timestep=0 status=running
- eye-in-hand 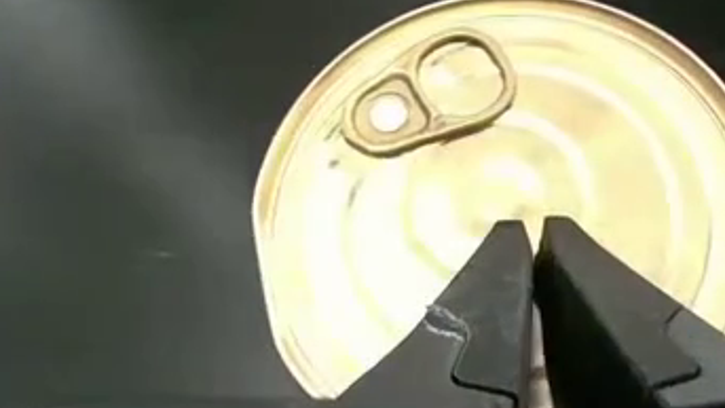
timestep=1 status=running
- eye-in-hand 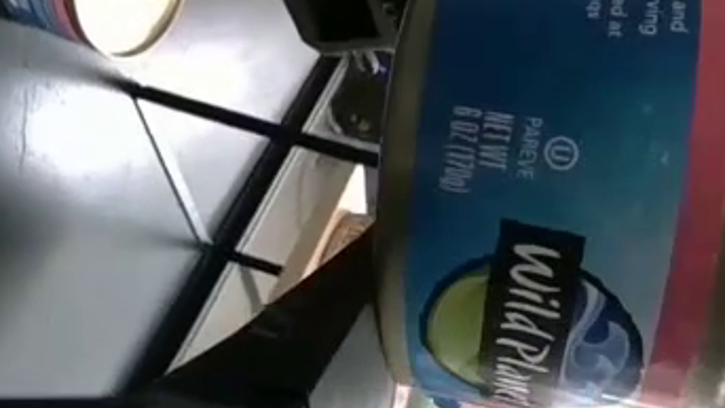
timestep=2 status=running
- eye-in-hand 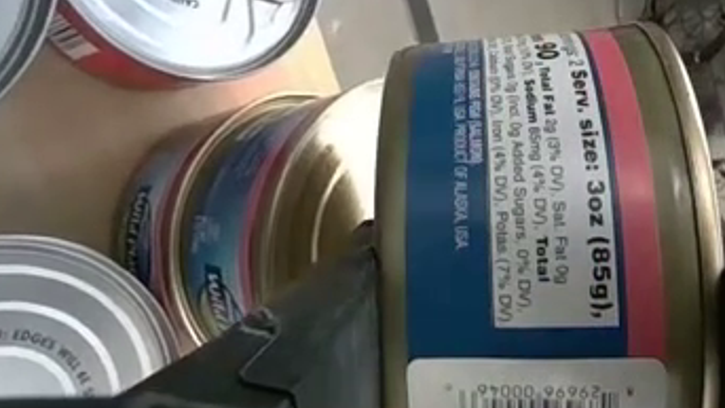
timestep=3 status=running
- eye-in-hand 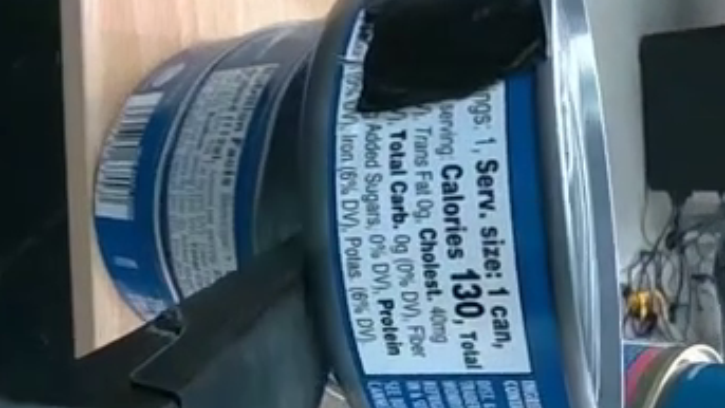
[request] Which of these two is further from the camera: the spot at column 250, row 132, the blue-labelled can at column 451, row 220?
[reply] The spot at column 250, row 132
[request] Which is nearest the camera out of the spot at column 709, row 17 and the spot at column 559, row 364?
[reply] The spot at column 559, row 364
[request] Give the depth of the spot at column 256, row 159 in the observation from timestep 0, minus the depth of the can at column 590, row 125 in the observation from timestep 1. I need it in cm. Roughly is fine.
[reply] 11 centimetres
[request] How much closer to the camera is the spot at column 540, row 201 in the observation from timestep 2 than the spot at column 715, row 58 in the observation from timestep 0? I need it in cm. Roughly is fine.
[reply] 7 centimetres
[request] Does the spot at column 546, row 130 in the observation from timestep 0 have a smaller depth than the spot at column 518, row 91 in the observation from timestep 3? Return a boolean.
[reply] False
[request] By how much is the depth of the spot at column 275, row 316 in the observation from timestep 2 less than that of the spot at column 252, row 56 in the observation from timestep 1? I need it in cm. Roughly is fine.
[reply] 50 centimetres
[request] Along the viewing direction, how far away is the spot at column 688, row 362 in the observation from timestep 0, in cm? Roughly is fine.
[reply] 6 centimetres
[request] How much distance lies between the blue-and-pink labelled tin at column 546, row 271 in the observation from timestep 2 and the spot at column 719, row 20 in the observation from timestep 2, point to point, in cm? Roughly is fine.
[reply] 299 centimetres
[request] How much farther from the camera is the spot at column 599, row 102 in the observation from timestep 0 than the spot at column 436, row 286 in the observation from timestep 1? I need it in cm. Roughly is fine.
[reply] 5 centimetres
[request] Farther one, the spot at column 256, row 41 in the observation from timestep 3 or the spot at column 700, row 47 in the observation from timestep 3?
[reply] The spot at column 700, row 47 in the observation from timestep 3
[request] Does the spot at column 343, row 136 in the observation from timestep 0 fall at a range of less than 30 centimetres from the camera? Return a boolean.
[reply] True
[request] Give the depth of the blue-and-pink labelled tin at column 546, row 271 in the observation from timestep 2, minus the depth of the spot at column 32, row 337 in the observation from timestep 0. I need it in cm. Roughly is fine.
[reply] -9 centimetres
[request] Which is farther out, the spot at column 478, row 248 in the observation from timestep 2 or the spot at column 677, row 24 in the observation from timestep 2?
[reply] The spot at column 677, row 24 in the observation from timestep 2
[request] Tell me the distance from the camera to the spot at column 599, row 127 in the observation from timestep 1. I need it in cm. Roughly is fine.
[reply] 7 centimetres
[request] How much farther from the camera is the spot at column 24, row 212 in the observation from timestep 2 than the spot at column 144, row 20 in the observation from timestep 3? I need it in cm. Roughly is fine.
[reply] 3 centimetres
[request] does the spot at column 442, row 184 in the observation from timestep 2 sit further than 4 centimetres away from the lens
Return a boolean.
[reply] True
